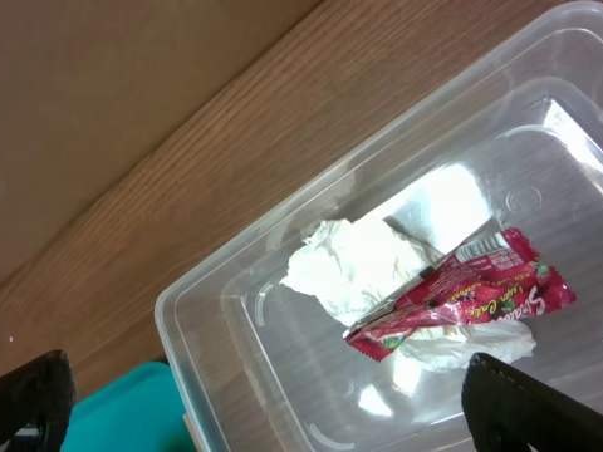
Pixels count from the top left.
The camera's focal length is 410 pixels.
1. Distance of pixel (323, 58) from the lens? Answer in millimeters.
That's 366mm.
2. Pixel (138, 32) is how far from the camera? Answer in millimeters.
Pixel (138, 32) sits about 302mm away.
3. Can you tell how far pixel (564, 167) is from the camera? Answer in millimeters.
About 286mm.
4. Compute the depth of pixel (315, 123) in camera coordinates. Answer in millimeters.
Somewhere near 366mm.
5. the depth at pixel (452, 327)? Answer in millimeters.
Depth: 271mm.
